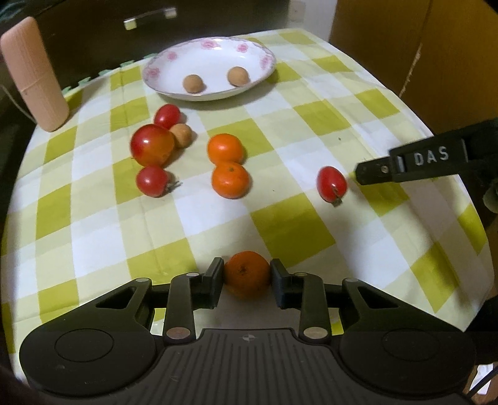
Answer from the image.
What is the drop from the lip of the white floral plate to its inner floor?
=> approximately 2.8 cm
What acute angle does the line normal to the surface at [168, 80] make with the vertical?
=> approximately 17°
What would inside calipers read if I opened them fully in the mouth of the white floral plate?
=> approximately 17.2 cm
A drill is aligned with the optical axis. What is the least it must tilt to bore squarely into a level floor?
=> approximately 30°
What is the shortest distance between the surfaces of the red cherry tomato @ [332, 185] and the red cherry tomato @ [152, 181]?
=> approximately 13.1 cm
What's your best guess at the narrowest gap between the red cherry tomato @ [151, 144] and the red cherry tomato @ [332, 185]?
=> approximately 13.5 cm
